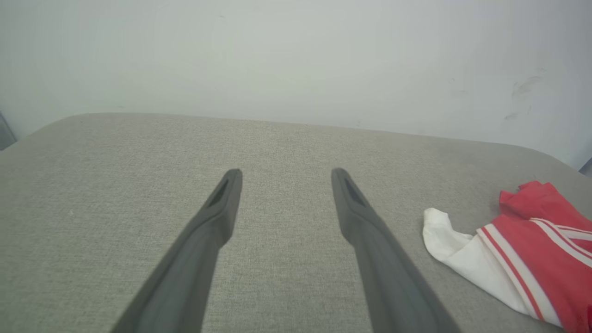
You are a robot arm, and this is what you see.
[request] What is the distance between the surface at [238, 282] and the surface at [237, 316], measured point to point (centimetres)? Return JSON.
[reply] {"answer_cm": 2.4}
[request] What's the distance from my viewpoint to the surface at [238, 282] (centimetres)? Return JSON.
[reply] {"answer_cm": 18.1}
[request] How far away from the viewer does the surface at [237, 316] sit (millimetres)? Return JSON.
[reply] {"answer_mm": 164}
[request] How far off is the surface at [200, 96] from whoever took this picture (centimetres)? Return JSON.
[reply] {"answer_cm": 57.6}
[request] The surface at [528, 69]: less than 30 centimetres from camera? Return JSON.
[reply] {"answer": false}
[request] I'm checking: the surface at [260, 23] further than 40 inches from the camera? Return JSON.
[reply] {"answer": false}
